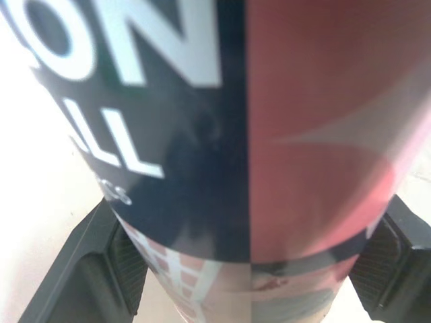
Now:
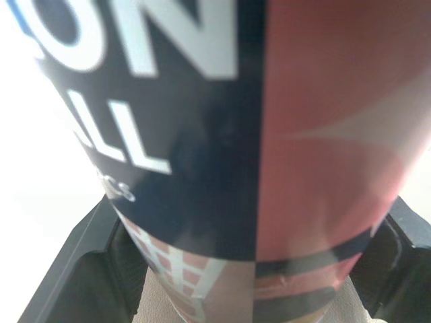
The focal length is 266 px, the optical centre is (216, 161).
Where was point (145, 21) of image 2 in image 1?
moved
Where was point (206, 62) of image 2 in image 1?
moved
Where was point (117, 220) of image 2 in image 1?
on the gripper
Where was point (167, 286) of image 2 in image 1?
on the gripper
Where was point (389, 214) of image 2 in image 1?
on the gripper
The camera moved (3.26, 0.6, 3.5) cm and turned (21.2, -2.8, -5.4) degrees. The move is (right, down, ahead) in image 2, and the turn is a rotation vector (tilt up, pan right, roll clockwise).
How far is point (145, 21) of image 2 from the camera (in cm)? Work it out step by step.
Same point in image 1: it moved, so can't triangulate
Depth by eye ~ 3.2 cm
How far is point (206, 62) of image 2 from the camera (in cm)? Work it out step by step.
Same point in image 1: it moved, so can't triangulate
Depth by eye ~ 3.3 cm
